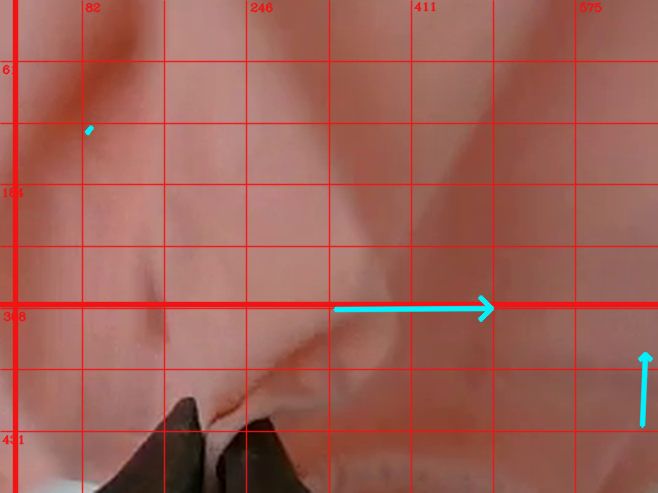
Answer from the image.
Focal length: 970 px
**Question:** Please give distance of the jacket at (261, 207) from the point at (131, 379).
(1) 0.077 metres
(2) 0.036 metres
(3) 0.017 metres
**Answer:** 1

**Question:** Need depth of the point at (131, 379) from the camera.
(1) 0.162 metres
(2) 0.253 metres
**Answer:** 2

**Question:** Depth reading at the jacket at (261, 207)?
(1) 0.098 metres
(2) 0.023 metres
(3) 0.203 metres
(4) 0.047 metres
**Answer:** 3

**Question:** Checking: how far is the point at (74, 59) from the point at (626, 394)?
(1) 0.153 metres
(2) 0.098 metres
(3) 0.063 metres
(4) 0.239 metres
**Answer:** 1

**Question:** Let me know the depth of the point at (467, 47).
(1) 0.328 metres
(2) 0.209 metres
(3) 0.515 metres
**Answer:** 2

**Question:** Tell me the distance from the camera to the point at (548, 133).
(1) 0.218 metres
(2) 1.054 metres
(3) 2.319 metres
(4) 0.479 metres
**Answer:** 1

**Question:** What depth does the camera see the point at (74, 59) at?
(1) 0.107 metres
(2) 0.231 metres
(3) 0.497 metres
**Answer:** 2

